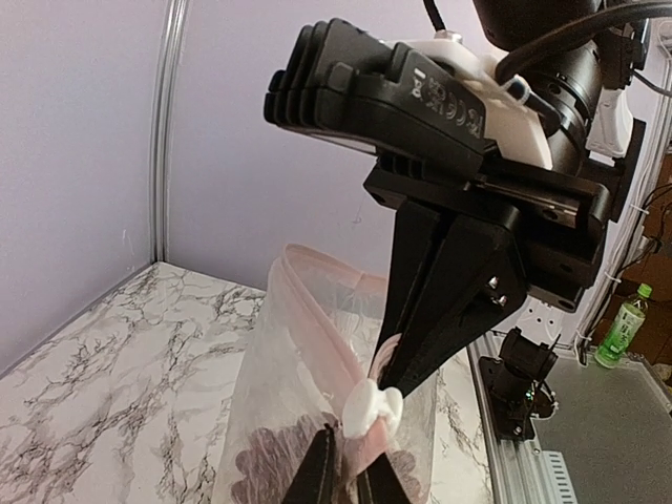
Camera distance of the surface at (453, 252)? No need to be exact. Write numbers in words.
twelve centimetres
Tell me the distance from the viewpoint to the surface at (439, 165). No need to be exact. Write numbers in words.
eight centimetres
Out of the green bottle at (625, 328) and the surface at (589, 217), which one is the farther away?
the green bottle at (625, 328)
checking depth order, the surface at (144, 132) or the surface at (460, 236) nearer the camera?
the surface at (460, 236)
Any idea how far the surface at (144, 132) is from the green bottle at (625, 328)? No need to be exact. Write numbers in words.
one hundred twelve centimetres
